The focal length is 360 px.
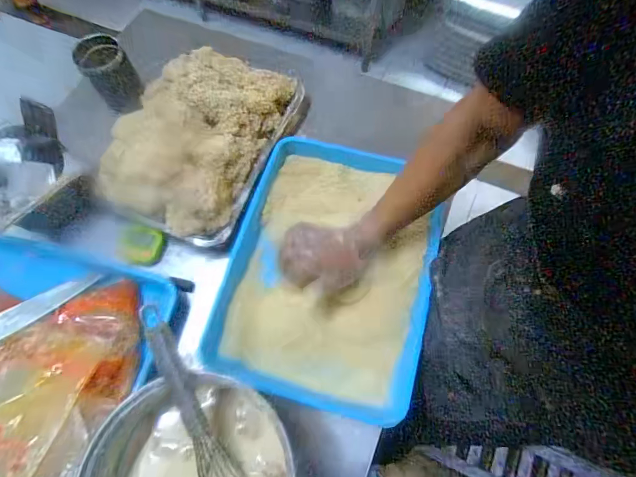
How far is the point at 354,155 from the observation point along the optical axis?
64.7 cm

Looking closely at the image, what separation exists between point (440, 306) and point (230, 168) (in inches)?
15.21

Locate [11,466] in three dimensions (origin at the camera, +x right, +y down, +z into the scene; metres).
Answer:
(-0.357, 0.265, 0.422)

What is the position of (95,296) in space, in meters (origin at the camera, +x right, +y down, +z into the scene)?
(-0.337, 0.087, 0.550)

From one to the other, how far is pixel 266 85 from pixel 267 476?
600mm

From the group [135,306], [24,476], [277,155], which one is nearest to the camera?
[24,476]

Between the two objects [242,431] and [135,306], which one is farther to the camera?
[135,306]

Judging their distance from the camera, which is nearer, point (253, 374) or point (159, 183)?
point (253, 374)

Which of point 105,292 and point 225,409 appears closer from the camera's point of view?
point 225,409

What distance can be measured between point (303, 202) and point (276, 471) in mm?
393

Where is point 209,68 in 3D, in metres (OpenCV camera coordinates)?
(-0.191, -0.300, 0.639)

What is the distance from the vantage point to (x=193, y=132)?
0.58 m

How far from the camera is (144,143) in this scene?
0.59 m

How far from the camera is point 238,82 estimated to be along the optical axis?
0.64 metres

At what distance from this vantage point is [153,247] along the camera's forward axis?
1.954 ft

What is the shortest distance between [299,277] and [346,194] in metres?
0.18

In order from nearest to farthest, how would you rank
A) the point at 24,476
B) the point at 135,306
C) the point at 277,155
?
the point at 24,476, the point at 135,306, the point at 277,155

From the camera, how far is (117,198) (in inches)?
22.73

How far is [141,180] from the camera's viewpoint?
0.57m

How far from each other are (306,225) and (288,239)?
0.04 m

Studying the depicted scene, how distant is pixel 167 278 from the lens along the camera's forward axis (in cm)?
58.1

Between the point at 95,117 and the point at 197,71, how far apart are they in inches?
30.58

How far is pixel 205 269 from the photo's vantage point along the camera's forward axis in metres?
0.61
